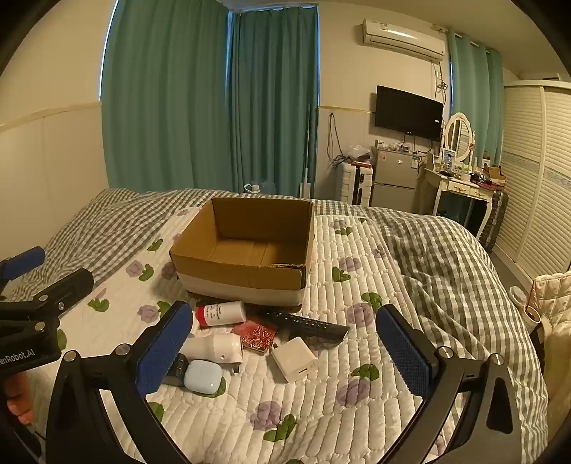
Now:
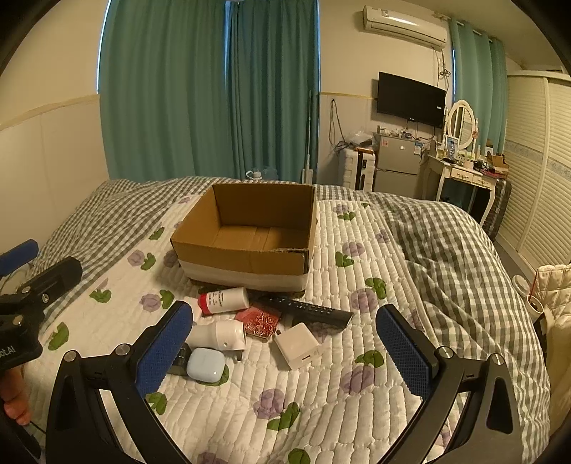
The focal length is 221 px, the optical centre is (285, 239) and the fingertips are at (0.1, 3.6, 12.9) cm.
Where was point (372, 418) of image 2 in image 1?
[368, 430]
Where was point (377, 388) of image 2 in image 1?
[373, 400]
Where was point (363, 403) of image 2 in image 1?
[359, 415]
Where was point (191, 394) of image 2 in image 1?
[188, 405]
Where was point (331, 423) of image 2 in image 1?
[327, 435]
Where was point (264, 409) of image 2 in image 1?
[260, 421]
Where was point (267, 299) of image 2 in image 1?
[264, 314]
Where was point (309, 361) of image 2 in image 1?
[305, 374]
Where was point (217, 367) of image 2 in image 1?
[214, 379]
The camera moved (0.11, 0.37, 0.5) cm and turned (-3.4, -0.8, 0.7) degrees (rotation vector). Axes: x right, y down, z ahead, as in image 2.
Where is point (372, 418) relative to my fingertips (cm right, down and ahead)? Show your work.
Same point in image 1: (368, 430)
Lens distortion: too large to triangulate
Depth ≈ 14.4 cm
Right of the camera ≈ 8.3 cm
Down from the camera ≈ 16.9 cm
From the fingertips = (right, down, depth) - fingertips = (8.3, 16.9, 14.4) - (0.1, 3.6, 12.9) = (8.2, 13.3, 1.5) cm
Would closing now pinch that exact spot? no
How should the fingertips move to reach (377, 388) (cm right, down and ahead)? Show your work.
Same point in image 1: (373, 400)
Lens distortion: too large to triangulate
Depth ≈ 17.4 cm
Right of the camera ≈ 9.5 cm
Down from the camera ≈ 15.2 cm
From the fingertips = (right, down, depth) - fingertips = (9.5, 15.2, 17.4) - (0.1, 3.6, 12.9) = (9.4, 11.6, 4.5) cm
Would closing now pinch that exact spot? no
